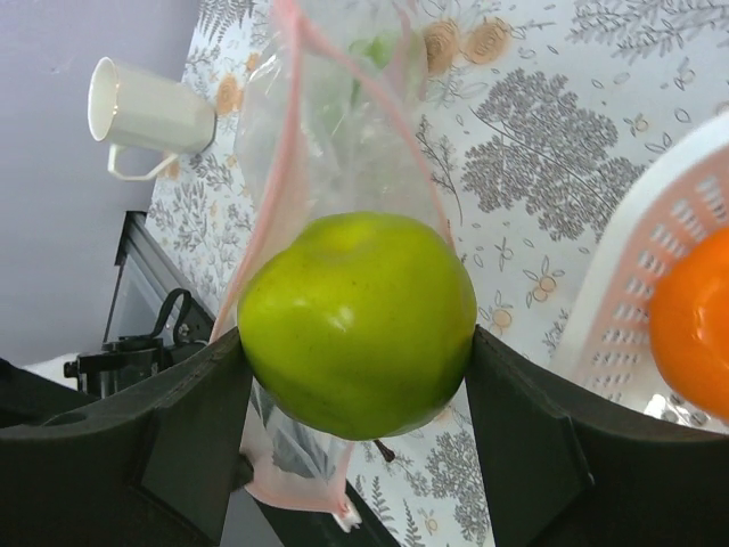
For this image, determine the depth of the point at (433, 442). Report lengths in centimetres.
Around 32.3 cm
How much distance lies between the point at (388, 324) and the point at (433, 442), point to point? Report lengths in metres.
Around 0.243 m
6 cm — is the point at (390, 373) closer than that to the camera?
No
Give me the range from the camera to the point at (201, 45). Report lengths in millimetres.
Around 545 mm
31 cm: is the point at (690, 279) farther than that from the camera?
No
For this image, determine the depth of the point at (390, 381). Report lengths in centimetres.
Around 11.2 cm
